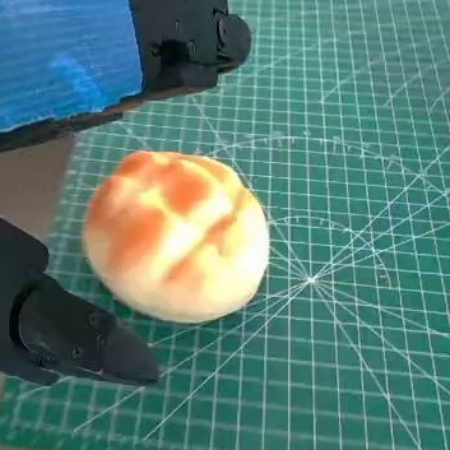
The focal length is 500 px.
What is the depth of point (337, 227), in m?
0.243
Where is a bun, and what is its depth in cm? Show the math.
Location: (176, 233)
Opposite edges: (84, 222), (268, 252)
Size in the image = sqrt((268 - 84)^2 + (252 - 222)^2) = 186 px
Actual size: about 7.2 cm
Distance from the camera = focal length * actual size / size in the image = 500 * 7.2 / 186 = 19.4 cm
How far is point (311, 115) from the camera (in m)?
0.286
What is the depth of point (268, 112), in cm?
28.8
